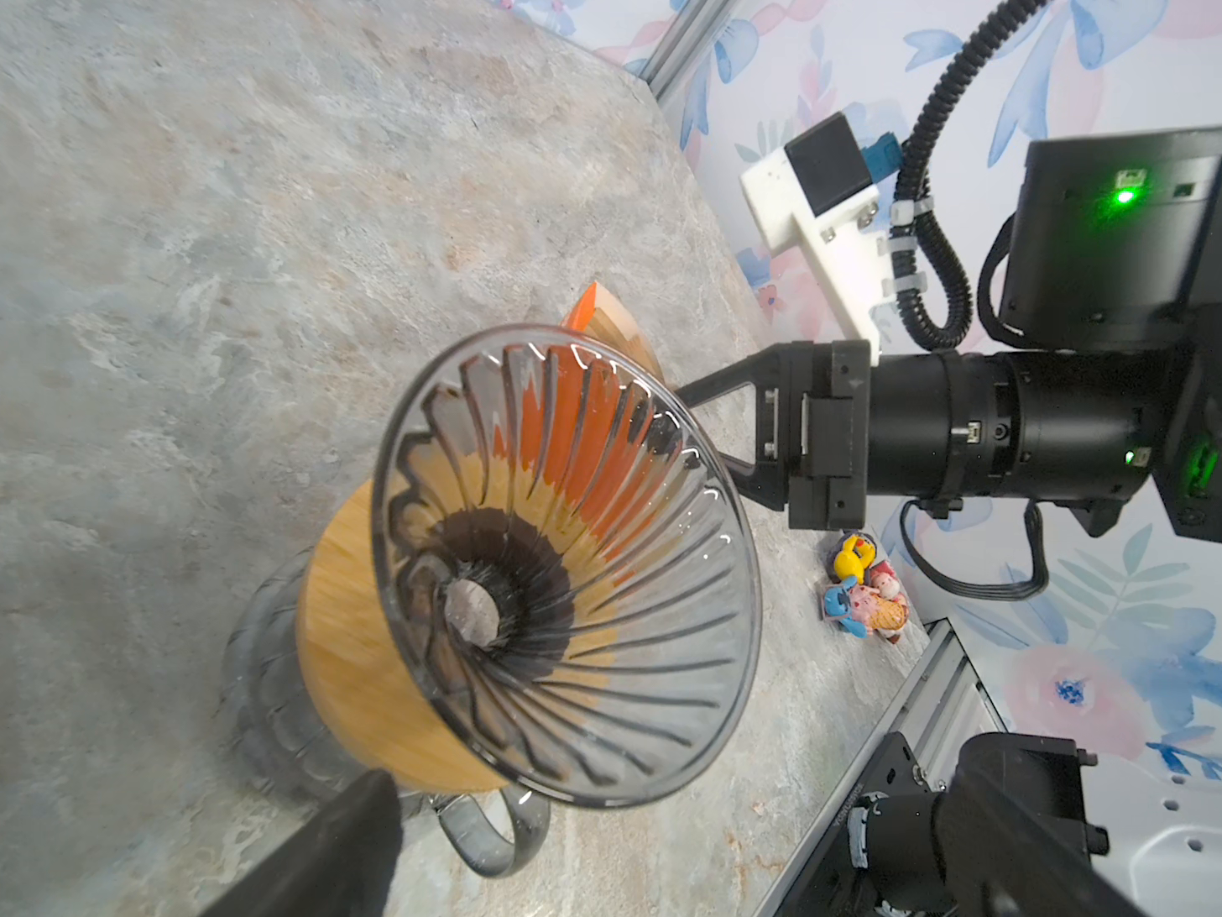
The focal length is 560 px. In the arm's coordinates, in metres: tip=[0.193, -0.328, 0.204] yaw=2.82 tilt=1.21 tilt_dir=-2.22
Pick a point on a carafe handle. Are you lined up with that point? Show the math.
Carafe handle: at (486, 838)
Where the gripper would land if it went straight down: (593, 816)
Error right in the image ~ 0.040 m (as if seen from straight overhead; perspective puts the point's pixel left of the landing spot)
Error up in the image ~ 0.007 m (as if seen from straight overhead; perspective puts the point's pixel below the landing spot)
Image right, in the arm's axes = (cos(yaw), sin(yaw)) = (cos(2.82), sin(2.82)) = (-0.949, 0.316)
Image up, in the arm's axes = (-sin(yaw), cos(yaw)) = (-0.316, -0.949)
Move = error right * image right + error up * image up = 0.040 * (-0.949, 0.316) + 0.007 * (-0.316, -0.949) = (-0.040, 0.006) m
Target = tip + move = (0.193, -0.328) + (-0.040, 0.006) = (0.153, -0.322) m
Distance to move = sqrt((-0.040)**2 + 0.006**2) = 0.040 m
Lined up (within 0.02 m)? 0.040 >= 0.02, so no
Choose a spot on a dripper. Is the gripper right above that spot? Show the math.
Dripper: at (566, 559)
Where the gripper would land if it went straight down: (593, 816)
Error right in the image ~ 0.018 m (as if seen from straight overhead; perspective puts the point's pixel left of the landing spot)
Error up in the image ~ 0.080 m
Image right, in the arm's axes = (cos(yaw), sin(yaw)) = (cos(2.82), sin(2.82)) = (-0.949, 0.316)
Image up, in the arm's axes = (-sin(yaw), cos(yaw)) = (-0.316, -0.949)
Move = error right * image right + error up * image up = 0.018 * (-0.949, 0.316) + 0.080 * (-0.316, -0.949) = (-0.042, -0.070) m
Target = tip + move = (0.193, -0.328) + (-0.042, -0.070) = (0.151, -0.398) m
Distance to move = sqrt((-0.042)**2 + (-0.070)**2) = 0.082 m
Lined up (within 0.02 m)? 0.082 >= 0.02, so no
